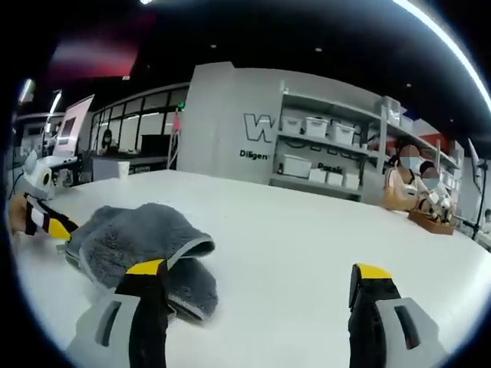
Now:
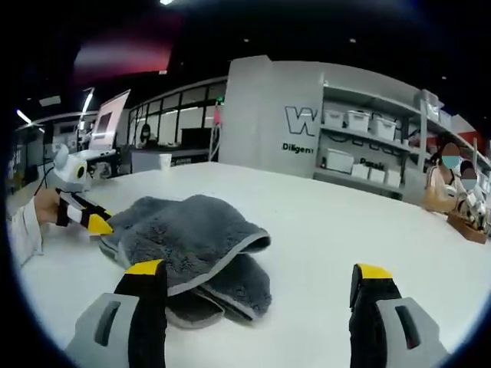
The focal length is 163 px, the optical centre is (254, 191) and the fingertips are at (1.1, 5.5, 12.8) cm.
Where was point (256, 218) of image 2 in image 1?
[205, 225]
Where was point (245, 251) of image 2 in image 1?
[191, 255]
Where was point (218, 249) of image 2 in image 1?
[165, 253]
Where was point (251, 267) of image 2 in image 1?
[196, 270]
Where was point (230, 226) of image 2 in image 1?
[174, 232]
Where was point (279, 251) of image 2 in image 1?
[227, 255]
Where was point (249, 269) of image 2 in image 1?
[195, 272]
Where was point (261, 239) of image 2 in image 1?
[203, 244]
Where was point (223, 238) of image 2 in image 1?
[168, 243]
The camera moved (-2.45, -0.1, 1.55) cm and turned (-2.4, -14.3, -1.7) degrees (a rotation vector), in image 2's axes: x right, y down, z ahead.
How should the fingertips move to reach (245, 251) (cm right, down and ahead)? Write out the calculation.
Same point in image 1: (191, 255)
Lens distortion: too large to triangulate
Depth ~ 18.8 cm
Right of the camera ~ -1.1 cm
Down from the camera ~ 7.4 cm
Offset = (right, down, depth) - fingertips = (-1.1, 7.4, 18.8) - (1.1, 5.5, 12.8) = (-2.2, 1.9, 6.0) cm
Between the fingers? no
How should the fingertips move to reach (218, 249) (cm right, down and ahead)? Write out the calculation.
Same point in image 1: (165, 253)
Lens distortion: too large to triangulate
Depth ~ 15.9 cm
Right of the camera ~ -3.8 cm
Down from the camera ~ 6.1 cm
Offset = (right, down, depth) - fingertips = (-3.8, 6.1, 15.9) - (1.1, 5.5, 12.8) = (-4.9, 0.6, 3.1) cm
Between the fingers? no
